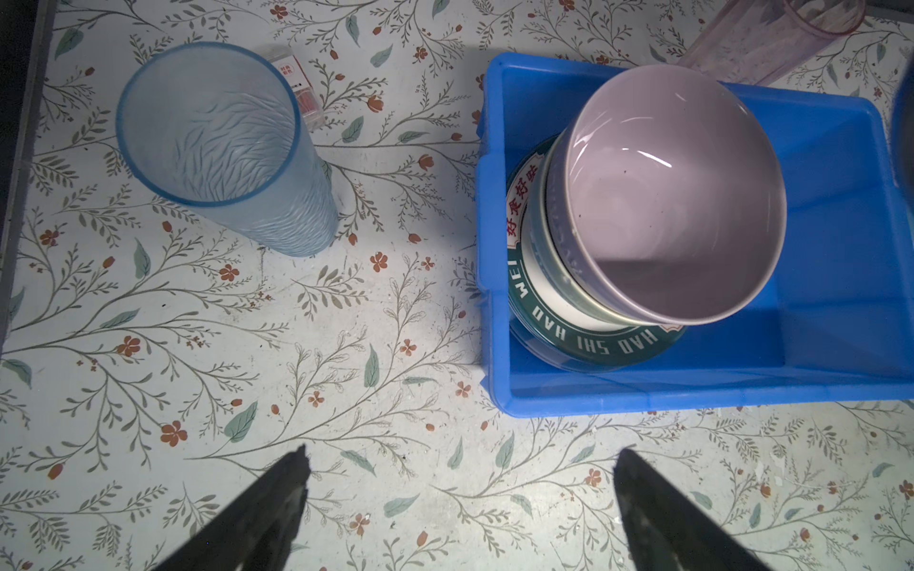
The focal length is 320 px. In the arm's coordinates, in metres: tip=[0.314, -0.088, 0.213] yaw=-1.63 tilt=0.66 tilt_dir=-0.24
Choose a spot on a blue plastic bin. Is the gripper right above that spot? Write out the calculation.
Blue plastic bin: pixel (820, 341)
Spot straight below the gripper: (422, 389)
Offset right in the image ≈ 0.388 m
Offset up in the image ≈ 0.038 m
Image right, in the arm's axes = (cos(yaw), sin(yaw)) = (cos(-1.63), sin(-1.63)) = (-0.059, -0.998)
Image up, in the arm's axes = (-sin(yaw), cos(yaw)) = (0.998, -0.059)
Move = offset right × image right + offset up × image up = 0.388 × (-0.059, -0.998) + 0.038 × (0.998, -0.059) = (0.015, -0.389) m
Target = tip + move = (0.314, -0.088) + (0.015, -0.389) = (0.329, -0.477) m
Distance to move = √(0.015² + (-0.389)²) = 0.389 m
Lined up (within 0.02 m)? 0.389 ≥ 0.02, so no
